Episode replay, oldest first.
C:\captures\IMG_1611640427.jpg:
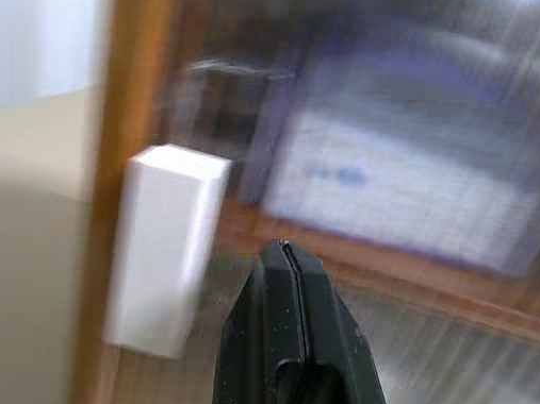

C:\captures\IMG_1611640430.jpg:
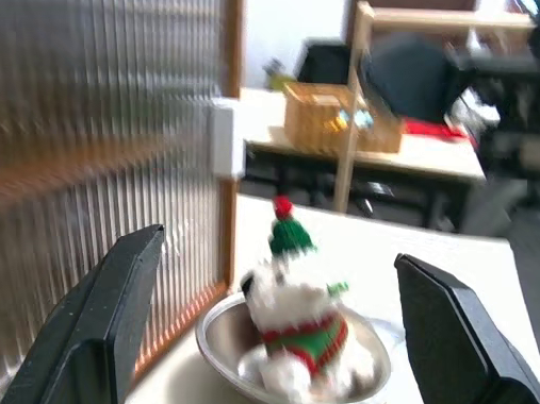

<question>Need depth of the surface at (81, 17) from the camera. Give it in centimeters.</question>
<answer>20.5</answer>
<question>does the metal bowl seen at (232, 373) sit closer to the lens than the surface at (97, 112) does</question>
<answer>no</answer>
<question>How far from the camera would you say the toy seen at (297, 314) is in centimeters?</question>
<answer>28.2</answer>
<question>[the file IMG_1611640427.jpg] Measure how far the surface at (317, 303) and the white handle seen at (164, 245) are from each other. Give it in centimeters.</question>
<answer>3.9</answer>
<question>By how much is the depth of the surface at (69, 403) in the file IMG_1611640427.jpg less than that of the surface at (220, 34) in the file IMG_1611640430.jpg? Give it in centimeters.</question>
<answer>19.8</answer>
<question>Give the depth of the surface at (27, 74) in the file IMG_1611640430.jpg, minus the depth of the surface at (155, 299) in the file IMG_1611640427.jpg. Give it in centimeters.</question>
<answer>8.2</answer>
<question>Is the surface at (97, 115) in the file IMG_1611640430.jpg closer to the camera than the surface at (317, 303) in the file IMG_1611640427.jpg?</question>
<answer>no</answer>
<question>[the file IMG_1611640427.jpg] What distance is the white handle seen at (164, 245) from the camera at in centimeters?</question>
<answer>9.8</answer>
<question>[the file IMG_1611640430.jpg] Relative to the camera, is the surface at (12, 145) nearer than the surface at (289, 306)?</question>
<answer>yes</answer>
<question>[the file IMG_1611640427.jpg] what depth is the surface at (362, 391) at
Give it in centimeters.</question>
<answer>6.6</answer>
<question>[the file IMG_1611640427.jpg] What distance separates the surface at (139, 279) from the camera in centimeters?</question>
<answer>10.0</answer>
